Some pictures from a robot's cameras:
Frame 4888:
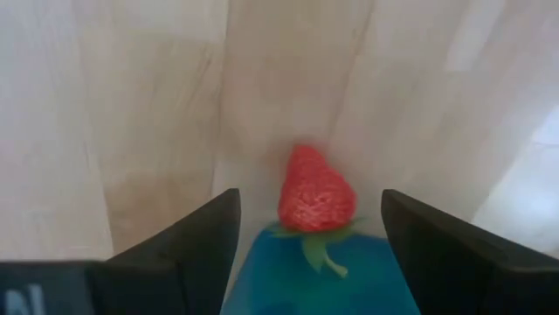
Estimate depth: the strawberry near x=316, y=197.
11.6 cm.
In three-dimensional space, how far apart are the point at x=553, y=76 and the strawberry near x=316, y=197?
11.8 cm.
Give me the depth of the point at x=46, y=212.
13.3 cm.
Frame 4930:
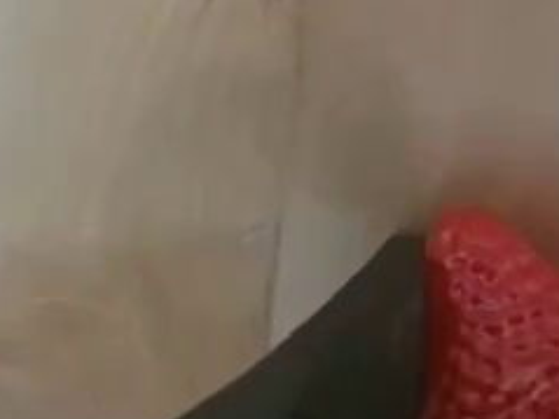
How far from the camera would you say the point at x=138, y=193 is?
11.0 cm.
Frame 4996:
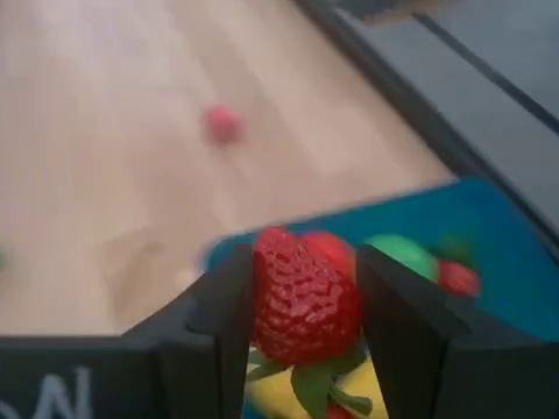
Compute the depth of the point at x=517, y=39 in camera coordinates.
187.8 cm.
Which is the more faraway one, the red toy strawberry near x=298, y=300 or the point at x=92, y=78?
The point at x=92, y=78.
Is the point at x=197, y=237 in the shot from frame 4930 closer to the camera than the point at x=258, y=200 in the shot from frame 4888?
Yes.
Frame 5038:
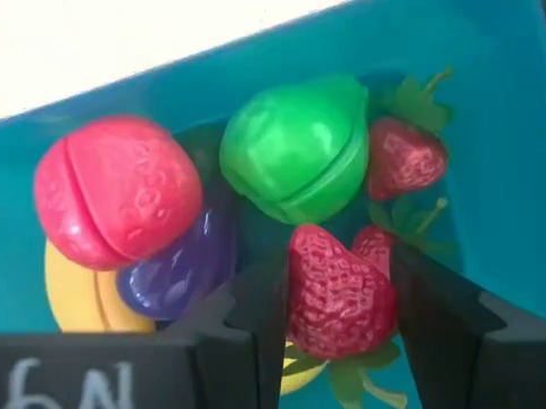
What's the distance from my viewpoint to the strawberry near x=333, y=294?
9.2 cm.
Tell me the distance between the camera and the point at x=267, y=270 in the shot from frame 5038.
8.2 cm.
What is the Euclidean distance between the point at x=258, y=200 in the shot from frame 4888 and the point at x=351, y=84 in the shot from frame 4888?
7.1 cm.
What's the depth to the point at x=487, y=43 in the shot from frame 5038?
10.1 cm.
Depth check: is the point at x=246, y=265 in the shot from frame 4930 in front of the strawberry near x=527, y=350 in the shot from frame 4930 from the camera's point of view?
No.
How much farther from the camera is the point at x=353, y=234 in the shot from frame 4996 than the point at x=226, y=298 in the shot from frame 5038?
16.8 cm.
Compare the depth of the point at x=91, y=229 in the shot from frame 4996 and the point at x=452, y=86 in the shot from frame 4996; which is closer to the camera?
The point at x=91, y=229 in the shot from frame 4996.
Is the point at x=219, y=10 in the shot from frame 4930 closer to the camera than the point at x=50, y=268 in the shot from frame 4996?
Yes.
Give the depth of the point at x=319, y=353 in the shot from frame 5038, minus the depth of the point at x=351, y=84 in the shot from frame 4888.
-2.1 cm.
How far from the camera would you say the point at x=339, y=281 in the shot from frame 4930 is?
11.8 cm.
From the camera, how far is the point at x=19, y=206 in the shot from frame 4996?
30.7 cm.
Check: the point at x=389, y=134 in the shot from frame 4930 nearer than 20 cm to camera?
Yes.
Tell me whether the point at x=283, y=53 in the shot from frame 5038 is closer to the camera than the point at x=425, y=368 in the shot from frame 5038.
No.
